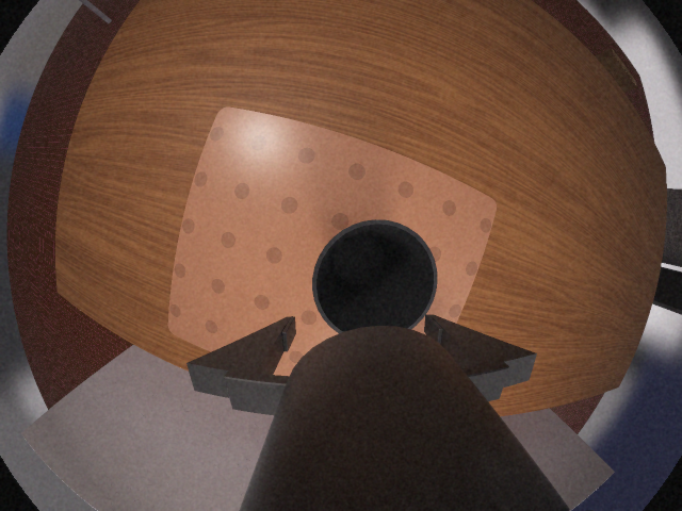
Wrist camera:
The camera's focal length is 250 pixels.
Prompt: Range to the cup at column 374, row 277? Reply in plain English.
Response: Close to 10.9 in.

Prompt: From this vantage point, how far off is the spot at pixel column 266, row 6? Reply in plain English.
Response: Roughly 8.6 in.

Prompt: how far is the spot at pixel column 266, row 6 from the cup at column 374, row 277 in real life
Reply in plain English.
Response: Close to 16.8 in.

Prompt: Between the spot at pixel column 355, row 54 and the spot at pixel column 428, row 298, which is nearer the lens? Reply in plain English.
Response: That's the spot at pixel column 428, row 298.

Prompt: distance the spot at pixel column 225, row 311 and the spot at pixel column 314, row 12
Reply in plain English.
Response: About 17.1 in, straight-line.

